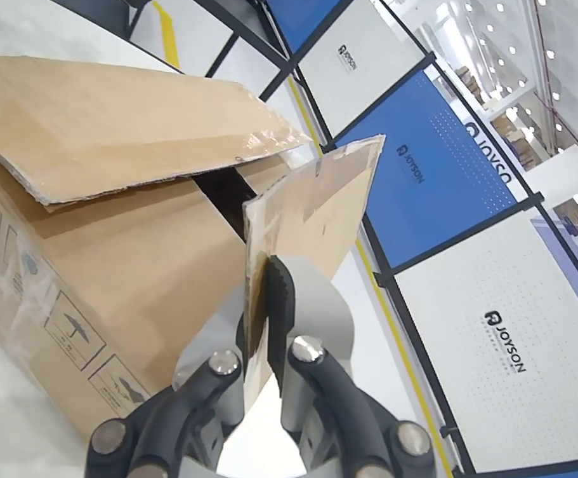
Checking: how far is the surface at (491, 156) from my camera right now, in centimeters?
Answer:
215.5 cm
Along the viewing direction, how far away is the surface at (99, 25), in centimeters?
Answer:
52.7 cm
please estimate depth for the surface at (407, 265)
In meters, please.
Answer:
2.448 m
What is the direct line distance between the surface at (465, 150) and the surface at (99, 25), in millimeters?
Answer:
2368 mm
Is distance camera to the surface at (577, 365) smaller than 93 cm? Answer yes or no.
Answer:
no
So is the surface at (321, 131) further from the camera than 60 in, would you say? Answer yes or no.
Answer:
yes
